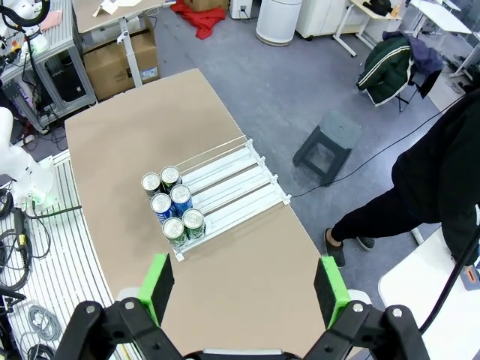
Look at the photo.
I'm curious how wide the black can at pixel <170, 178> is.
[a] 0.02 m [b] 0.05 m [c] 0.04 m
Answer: b
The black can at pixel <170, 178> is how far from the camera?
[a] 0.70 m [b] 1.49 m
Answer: a
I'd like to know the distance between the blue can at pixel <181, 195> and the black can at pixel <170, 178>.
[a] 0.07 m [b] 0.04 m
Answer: a
